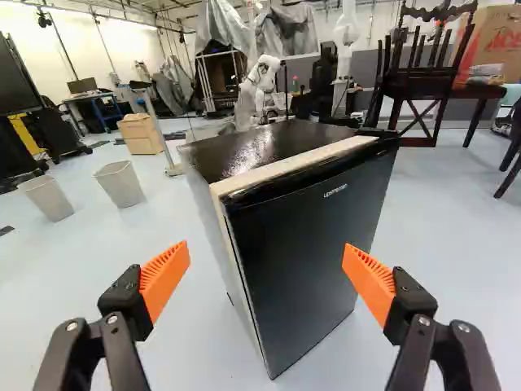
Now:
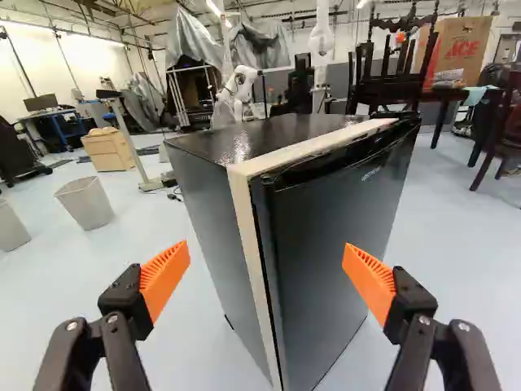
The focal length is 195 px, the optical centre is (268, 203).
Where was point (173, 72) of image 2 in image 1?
[202, 57]
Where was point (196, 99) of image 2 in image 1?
[223, 85]
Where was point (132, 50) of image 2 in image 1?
[164, 34]
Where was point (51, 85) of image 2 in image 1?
[91, 69]
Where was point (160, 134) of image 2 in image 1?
[188, 120]
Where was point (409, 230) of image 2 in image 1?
[415, 234]
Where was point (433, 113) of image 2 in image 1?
[469, 109]
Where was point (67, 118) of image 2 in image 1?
[105, 101]
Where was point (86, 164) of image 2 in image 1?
[121, 147]
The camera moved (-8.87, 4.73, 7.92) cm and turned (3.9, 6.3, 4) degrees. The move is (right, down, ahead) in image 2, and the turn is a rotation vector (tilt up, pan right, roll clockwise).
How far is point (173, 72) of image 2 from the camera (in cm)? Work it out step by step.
Match in image 1: (202, 57)
Lens distortion: small
With the camera's turn undone = (202, 57) rotated by (-3.9, -6.3, -4) degrees = (171, 76)
Disparity in y = 76 − 72 = 4 px, too small to triangulate
Depth ≈ 423.5 cm
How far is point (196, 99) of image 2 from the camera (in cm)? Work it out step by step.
Match in image 1: (223, 85)
Lens distortion: small
With the camera's turn undone = (223, 85) rotated by (-3.9, -6.3, -4) degrees = (194, 103)
Disparity in y = 103 − 99 = 4 px, too small to triangulate
Depth ≈ 506.8 cm
